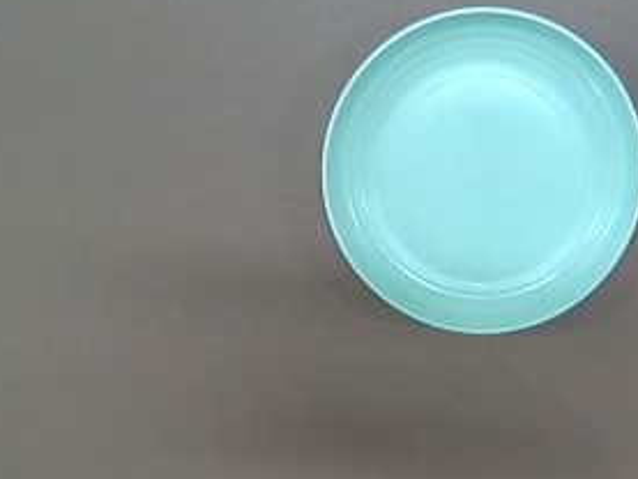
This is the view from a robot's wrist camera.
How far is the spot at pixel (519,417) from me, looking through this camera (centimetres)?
59.2 cm
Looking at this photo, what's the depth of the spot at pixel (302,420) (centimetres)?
61.7 cm
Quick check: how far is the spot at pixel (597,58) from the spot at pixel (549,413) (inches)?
9.2 in
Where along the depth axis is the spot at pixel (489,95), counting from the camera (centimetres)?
55.2 cm
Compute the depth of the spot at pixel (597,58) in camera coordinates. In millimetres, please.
518 mm
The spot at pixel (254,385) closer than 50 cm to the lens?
no
